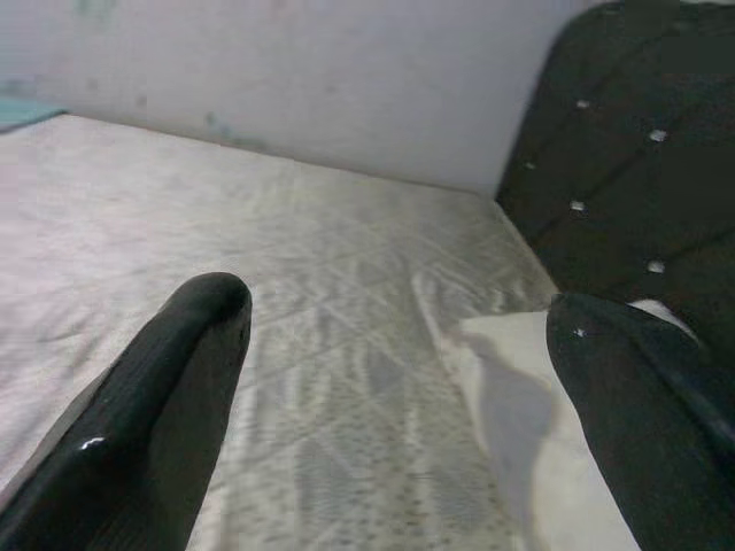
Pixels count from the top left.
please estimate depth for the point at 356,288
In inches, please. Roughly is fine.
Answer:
33
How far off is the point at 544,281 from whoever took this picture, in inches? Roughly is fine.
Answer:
40
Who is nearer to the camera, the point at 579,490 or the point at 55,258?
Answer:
point at 579,490
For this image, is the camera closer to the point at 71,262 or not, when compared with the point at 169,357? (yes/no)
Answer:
No
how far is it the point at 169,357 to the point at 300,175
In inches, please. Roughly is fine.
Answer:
47
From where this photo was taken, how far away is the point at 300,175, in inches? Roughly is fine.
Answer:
48
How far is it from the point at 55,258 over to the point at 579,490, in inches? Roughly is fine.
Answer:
30
